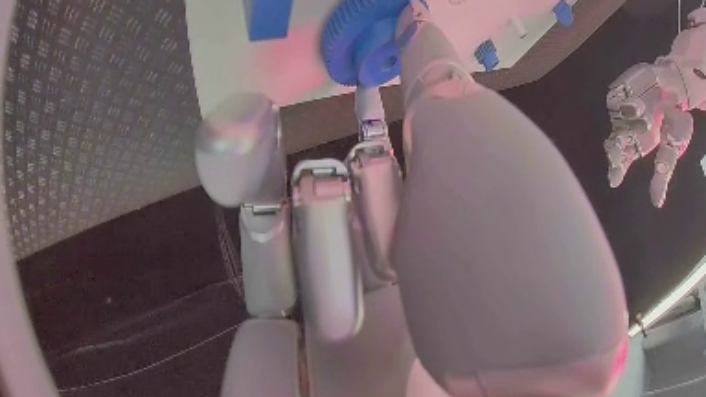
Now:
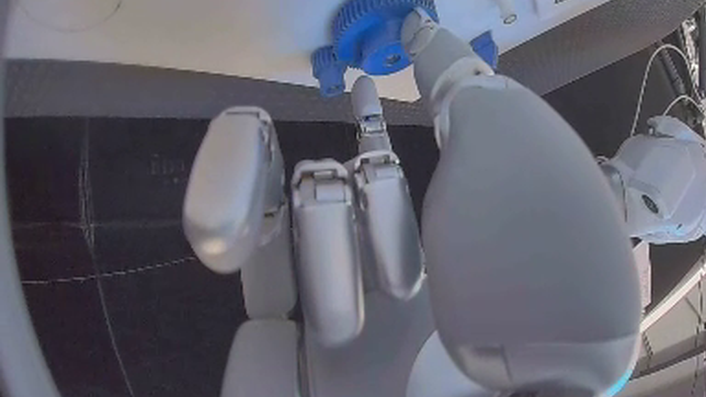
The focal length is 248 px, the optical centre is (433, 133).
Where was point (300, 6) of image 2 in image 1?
[482, 20]
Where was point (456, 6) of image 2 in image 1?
out of view
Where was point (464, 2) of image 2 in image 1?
out of view
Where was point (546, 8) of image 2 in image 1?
out of view
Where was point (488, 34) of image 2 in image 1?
out of view
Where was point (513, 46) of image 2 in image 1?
out of view
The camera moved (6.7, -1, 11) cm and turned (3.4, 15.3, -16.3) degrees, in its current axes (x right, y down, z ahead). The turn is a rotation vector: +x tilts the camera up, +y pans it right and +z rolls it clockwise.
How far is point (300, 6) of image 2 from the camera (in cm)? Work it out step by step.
Match in image 1: (482, 20)
Lens distortion: too large to triangulate
Estimated depth ≈ 10.0 cm
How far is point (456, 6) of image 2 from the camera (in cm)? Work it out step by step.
Match in image 1: out of view, so can't triangulate
Estimated depth ≈ 14.6 cm
